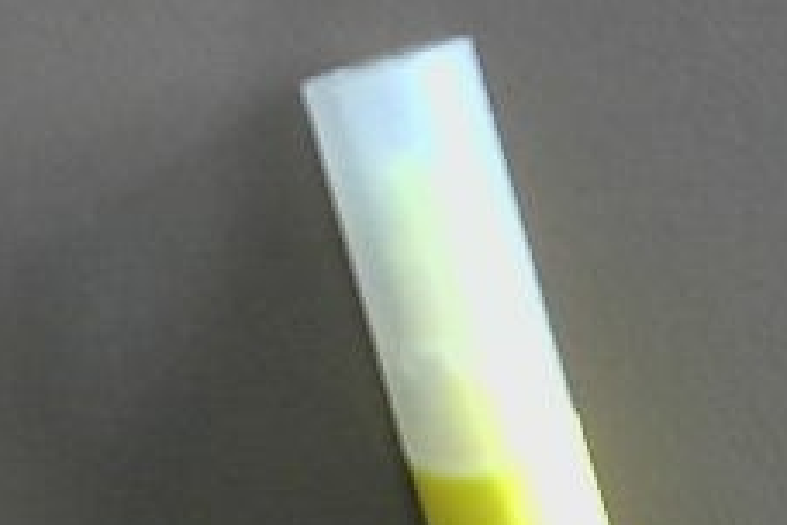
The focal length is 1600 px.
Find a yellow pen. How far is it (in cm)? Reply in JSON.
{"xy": [484, 419], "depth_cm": 13.5}
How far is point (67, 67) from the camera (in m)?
0.147
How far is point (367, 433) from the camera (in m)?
0.148
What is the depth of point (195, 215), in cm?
14.7
